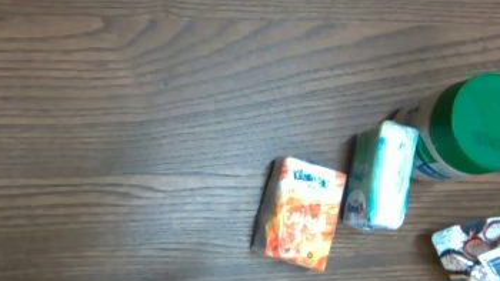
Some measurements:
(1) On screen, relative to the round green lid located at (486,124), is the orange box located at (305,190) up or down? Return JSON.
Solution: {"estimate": "down"}
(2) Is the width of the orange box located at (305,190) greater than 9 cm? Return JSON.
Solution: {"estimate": false}
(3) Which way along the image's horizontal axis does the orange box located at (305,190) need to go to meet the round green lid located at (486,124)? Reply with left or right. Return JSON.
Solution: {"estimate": "right"}
